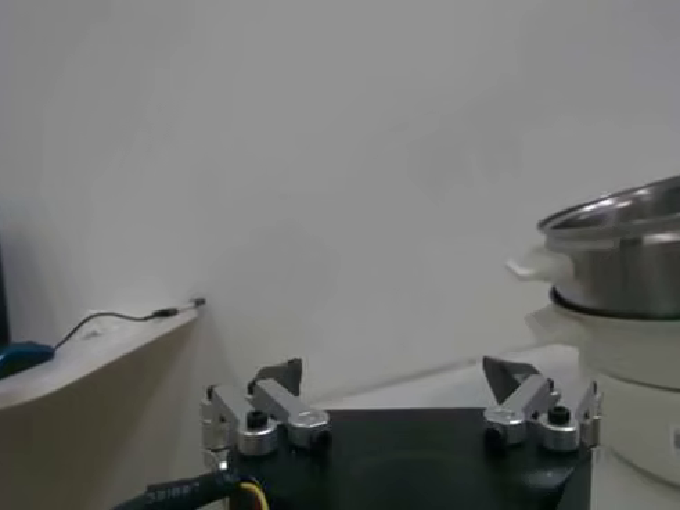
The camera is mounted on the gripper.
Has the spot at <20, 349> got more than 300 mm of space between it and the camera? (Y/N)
Y
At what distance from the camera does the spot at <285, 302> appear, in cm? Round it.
77 cm
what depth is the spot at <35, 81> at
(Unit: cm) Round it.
79 cm
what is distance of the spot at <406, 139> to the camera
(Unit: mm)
707 mm
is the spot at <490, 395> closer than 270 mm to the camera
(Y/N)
N
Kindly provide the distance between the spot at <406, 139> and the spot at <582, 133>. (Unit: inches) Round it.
10 in
